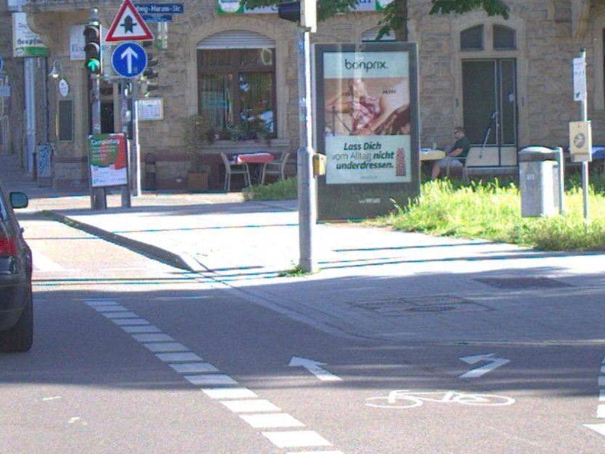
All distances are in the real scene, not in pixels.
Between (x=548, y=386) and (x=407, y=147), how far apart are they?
19.3 metres

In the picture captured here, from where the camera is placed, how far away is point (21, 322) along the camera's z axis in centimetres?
1516

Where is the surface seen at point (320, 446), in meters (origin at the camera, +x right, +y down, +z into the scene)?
(0.08, 0.99, 11.54)

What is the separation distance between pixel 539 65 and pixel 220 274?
33.4m

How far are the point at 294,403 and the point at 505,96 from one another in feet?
147

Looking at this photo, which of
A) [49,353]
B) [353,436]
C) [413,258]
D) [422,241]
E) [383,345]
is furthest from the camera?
[422,241]

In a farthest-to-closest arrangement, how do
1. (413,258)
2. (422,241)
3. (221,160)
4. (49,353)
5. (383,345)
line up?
(221,160)
(422,241)
(413,258)
(383,345)
(49,353)

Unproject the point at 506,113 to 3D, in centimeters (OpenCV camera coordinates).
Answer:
(467, -259, 5787)

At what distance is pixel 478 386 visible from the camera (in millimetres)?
14170

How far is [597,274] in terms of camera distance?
2270 cm

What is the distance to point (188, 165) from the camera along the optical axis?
57.0 metres

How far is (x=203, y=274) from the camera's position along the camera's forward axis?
25429 mm

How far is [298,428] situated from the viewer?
12.2 m

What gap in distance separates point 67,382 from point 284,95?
46482 millimetres

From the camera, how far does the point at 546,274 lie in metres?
22.9

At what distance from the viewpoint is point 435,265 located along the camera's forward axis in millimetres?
24785

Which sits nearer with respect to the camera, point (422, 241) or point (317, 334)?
point (317, 334)

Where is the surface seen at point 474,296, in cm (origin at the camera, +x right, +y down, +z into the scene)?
(140, 56, 2062)

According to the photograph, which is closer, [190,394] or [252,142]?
[190,394]

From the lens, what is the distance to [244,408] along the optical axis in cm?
1328

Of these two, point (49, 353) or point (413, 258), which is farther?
point (413, 258)

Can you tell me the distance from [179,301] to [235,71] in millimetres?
36063

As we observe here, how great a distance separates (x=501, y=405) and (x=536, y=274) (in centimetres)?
968
